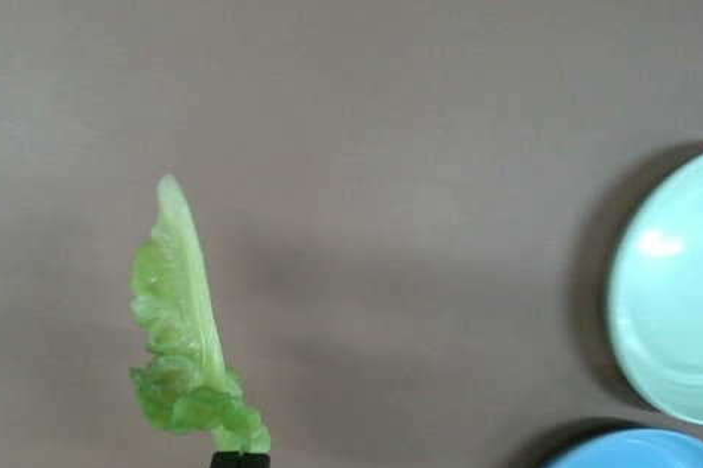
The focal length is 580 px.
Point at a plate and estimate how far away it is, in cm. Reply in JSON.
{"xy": [678, 272], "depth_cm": 39.5}
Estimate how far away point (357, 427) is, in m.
0.40
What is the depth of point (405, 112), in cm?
36.4
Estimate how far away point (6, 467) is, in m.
0.37
